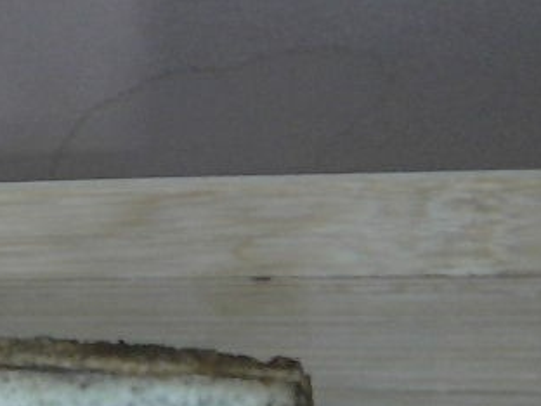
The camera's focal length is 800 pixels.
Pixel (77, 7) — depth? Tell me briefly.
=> The camera sees pixel (77, 7) at a depth of 17.6 centimetres.
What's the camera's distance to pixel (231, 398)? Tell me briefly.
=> From the lens, pixel (231, 398) is about 14.1 centimetres away.
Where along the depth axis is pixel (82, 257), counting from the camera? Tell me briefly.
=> In camera coordinates, pixel (82, 257) has a depth of 16.9 centimetres.
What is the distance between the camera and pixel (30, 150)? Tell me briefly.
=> The distance between the lens and pixel (30, 150) is 18.2 centimetres.
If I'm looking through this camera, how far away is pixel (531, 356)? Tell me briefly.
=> From the lens, pixel (531, 356) is about 16.2 centimetres away.
